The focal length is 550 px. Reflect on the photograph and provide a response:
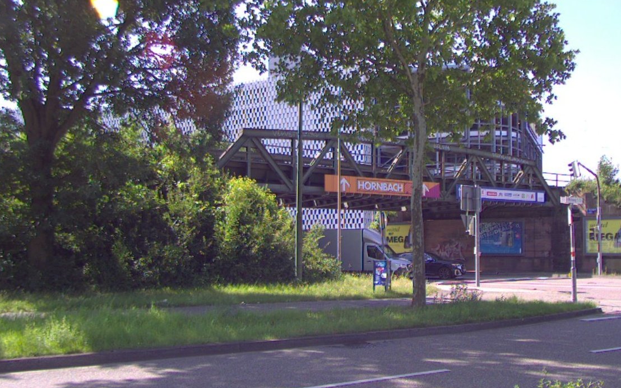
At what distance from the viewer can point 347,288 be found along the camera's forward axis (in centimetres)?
1949

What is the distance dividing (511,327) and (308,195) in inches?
1075

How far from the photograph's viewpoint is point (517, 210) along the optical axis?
46092 mm

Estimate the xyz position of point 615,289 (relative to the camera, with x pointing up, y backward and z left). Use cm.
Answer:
(-374, -2193, -1239)

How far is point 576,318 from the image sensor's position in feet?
41.6

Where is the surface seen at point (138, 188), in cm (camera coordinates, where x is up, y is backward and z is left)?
(19, -2324, 716)

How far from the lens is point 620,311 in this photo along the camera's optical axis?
46.1ft

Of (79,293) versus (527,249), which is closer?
(79,293)

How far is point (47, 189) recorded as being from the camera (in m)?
19.1

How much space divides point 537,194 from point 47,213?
36.1 meters

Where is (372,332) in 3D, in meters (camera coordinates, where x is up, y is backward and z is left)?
(-2.55, -10.37, -1.19)

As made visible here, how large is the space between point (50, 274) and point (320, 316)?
37.6ft

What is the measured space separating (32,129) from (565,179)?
3890 cm

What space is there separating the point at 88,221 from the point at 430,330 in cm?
1529

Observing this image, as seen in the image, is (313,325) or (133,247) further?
(133,247)

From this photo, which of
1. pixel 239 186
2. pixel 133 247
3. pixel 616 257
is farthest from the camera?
pixel 616 257

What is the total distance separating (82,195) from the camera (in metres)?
18.3

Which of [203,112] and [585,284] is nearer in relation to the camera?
[203,112]

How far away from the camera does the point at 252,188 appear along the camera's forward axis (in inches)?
1101

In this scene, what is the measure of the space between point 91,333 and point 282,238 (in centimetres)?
1543

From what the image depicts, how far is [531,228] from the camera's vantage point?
4414 centimetres

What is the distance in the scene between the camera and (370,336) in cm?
1025

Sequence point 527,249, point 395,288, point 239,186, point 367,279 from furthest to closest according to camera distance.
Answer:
point 527,249 → point 239,186 → point 367,279 → point 395,288
